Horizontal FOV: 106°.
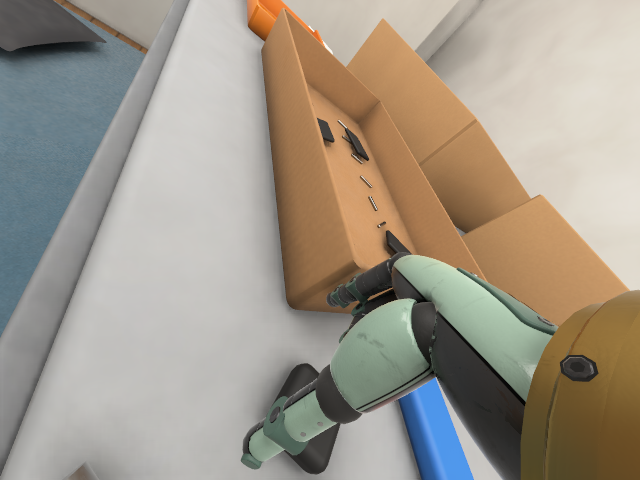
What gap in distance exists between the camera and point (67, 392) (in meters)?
0.12

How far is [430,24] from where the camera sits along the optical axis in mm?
1615

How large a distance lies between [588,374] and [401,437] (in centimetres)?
25.9

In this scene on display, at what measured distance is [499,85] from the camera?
1621mm

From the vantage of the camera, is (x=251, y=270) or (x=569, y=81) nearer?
(x=251, y=270)

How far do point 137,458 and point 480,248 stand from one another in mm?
589

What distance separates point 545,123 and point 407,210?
1.52m

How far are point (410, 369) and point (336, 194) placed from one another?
0.15 m

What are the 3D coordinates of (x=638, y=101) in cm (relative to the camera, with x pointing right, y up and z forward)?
(148.1, 64.4, 112.3)

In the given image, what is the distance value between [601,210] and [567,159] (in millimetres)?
315

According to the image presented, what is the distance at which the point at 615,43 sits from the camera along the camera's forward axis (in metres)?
1.23

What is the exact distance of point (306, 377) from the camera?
173mm

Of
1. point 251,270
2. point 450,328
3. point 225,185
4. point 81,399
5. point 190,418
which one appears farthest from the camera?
point 225,185

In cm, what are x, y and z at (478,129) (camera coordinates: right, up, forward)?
(34.3, 23.9, 52.3)

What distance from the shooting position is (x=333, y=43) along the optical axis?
160.9cm

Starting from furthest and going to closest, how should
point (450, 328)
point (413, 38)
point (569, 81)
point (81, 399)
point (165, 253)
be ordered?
point (413, 38) > point (569, 81) > point (165, 253) > point (81, 399) > point (450, 328)

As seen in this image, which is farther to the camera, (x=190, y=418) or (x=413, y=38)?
(x=413, y=38)

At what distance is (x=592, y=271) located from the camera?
38.4 cm

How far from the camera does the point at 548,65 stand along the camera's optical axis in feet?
4.70

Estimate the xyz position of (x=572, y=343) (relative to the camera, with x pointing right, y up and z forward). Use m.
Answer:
(0.039, -0.016, 0.037)

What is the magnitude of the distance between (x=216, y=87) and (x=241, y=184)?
0.18m

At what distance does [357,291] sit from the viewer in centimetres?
14.5

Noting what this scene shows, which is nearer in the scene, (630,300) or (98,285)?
(630,300)
